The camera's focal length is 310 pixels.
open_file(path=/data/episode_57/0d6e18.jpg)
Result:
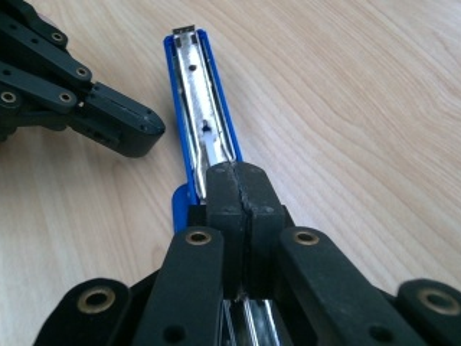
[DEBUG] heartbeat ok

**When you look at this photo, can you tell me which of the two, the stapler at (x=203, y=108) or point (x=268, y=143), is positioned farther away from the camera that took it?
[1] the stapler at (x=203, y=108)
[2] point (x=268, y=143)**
[2] point (x=268, y=143)

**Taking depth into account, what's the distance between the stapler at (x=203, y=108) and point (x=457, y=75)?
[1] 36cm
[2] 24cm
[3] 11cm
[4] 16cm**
[4] 16cm

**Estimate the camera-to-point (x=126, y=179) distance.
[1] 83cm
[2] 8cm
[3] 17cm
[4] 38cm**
[3] 17cm

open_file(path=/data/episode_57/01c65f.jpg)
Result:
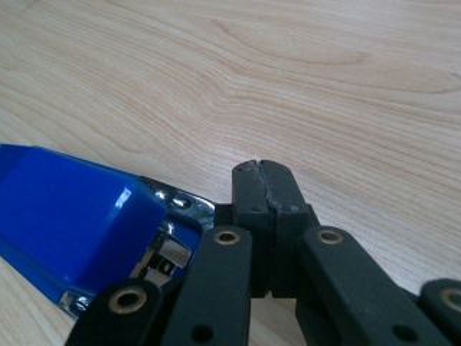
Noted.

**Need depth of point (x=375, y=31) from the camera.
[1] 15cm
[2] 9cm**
[1] 15cm

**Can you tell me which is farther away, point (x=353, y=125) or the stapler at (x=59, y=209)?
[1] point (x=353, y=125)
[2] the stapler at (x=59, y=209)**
[1] point (x=353, y=125)

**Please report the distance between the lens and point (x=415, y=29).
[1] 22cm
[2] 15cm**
[2] 15cm

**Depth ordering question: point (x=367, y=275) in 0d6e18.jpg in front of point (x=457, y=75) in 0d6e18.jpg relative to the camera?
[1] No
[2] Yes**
[2] Yes

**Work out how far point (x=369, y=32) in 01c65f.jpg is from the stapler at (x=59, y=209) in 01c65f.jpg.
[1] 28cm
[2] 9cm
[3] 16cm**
[3] 16cm

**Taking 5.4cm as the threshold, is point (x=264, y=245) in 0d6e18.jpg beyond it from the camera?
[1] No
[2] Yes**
[2] Yes

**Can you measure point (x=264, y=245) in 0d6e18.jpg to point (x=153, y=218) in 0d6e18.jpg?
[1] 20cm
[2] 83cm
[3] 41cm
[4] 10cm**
[4] 10cm

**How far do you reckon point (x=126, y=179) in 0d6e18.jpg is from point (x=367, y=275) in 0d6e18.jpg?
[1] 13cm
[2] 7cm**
[1] 13cm

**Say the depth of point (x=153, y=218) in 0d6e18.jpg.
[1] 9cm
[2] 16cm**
[2] 16cm

